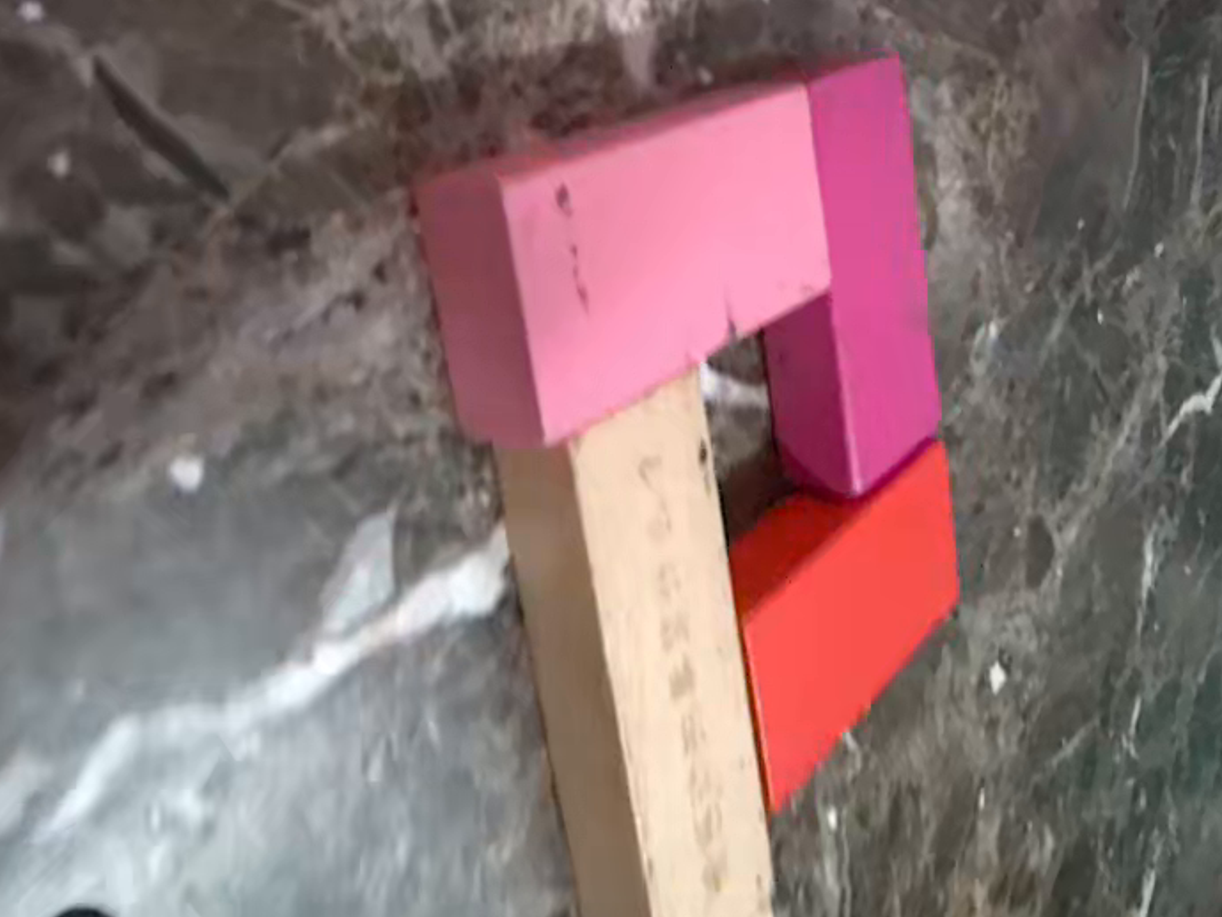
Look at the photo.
Quick one: is the pink block seen at (623, 243) under 0.01 m wide? Format: JSON
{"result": false}
Which is further into the scene, the orange block seen at (848, 568) or the pink block seen at (623, 243)? Format: JSON
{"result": "orange block"}
